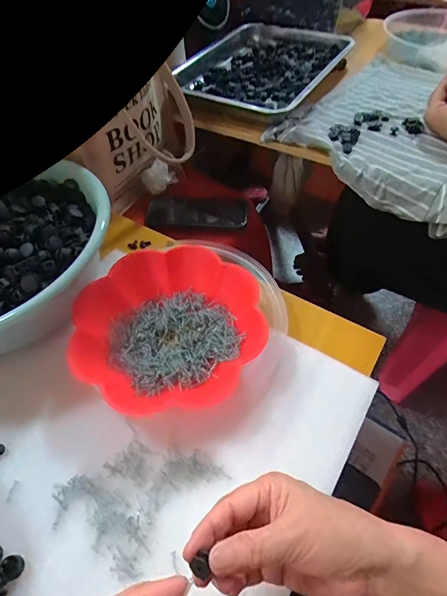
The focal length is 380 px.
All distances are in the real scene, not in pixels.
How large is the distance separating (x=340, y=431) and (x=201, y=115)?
0.555m

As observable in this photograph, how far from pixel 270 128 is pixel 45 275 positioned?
1.378ft

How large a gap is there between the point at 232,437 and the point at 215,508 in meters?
0.109

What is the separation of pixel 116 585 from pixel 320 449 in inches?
8.37

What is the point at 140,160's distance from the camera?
633 mm

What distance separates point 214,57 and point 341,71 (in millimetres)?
271

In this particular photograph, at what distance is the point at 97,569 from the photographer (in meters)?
0.318

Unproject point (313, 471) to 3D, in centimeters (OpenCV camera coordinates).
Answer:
(8.5, 16.5, 35.6)

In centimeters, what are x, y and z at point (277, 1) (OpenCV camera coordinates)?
(11.7, -64.6, 81.7)

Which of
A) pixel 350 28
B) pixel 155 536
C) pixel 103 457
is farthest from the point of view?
pixel 350 28

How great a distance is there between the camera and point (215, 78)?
739mm

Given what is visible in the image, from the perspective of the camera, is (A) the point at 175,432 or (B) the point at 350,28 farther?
(B) the point at 350,28

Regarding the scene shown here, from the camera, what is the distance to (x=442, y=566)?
0.254 m

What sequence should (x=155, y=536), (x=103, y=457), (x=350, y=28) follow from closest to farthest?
1. (x=155, y=536)
2. (x=103, y=457)
3. (x=350, y=28)

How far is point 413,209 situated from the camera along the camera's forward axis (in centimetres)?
54.0

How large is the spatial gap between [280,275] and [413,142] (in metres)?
0.563

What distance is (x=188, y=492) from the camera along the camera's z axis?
350mm

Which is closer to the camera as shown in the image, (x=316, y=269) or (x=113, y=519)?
(x=113, y=519)

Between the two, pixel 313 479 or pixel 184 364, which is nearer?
pixel 313 479

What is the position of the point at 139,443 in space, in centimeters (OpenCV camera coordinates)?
(-8.5, 14.6, 37.7)

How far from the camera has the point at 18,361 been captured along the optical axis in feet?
1.450

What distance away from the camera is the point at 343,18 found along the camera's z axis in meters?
0.839

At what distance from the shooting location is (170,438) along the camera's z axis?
378mm
